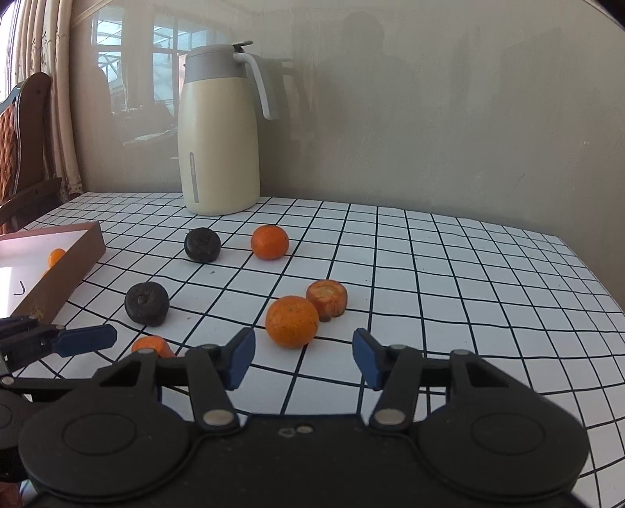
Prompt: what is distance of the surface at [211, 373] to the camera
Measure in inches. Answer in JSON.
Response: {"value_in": 3.0}

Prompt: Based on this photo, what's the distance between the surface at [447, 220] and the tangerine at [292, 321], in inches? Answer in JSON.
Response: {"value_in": 14.0}

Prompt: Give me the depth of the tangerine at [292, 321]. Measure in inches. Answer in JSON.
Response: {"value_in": 7.9}

